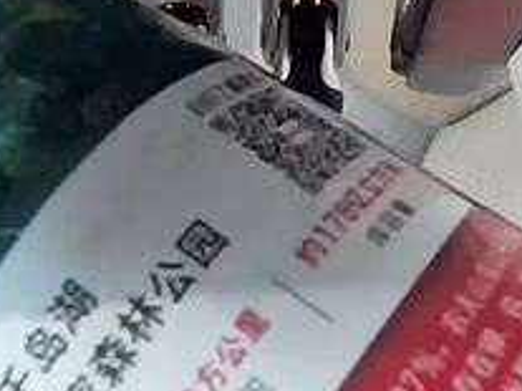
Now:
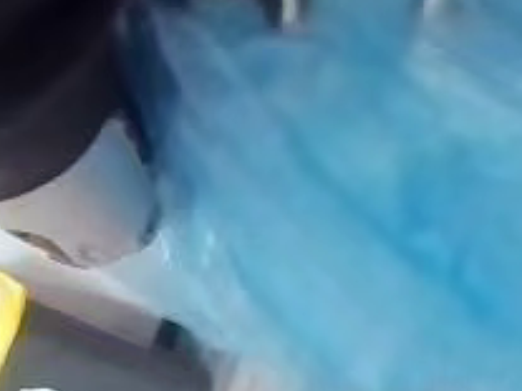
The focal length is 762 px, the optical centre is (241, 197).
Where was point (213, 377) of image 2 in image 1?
out of view
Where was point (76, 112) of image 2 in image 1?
on the gripper
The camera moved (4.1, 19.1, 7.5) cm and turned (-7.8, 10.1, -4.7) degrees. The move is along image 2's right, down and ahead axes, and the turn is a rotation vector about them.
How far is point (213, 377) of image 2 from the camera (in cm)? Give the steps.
In image 1: out of view, so can't triangulate
Estimated depth ~ 142.0 cm
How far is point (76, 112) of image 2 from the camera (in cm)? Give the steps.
In image 1: it moves with the camera, so can't triangulate
Estimated depth ~ 6.8 cm
